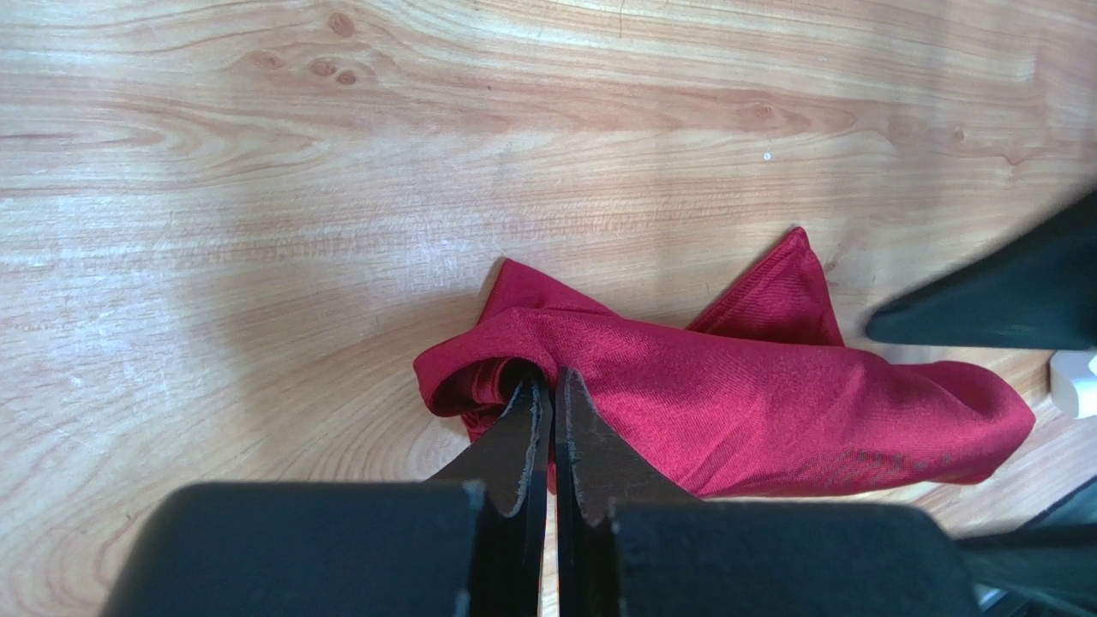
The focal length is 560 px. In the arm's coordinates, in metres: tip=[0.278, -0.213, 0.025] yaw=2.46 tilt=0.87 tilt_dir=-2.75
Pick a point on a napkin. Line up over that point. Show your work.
Napkin: at (734, 398)
Going straight down, the gripper lands at: (523, 370)
Gap right in the picture ≈ 0.055 m
Gap up in the picture ≈ -0.009 m
Picture right, in the arm's axes = (cos(yaw), sin(yaw)) = (cos(2.46), sin(2.46)) = (-0.777, 0.630)
Picture up, in the arm's axes = (-sin(yaw), cos(yaw)) = (-0.630, -0.777)
Move = gap right * picture right + gap up * picture up = 0.055 * (-0.777, 0.630) + (-0.009) * (-0.630, -0.777) = (-0.037, 0.042) m
Target = tip + move = (0.278, -0.213) + (-0.037, 0.042) = (0.241, -0.171) m
Length of the move = sqrt((-0.037)^2 + 0.042^2) = 0.056 m
Already lined up (within 0.02 m)? 0.056 >= 0.02, so no
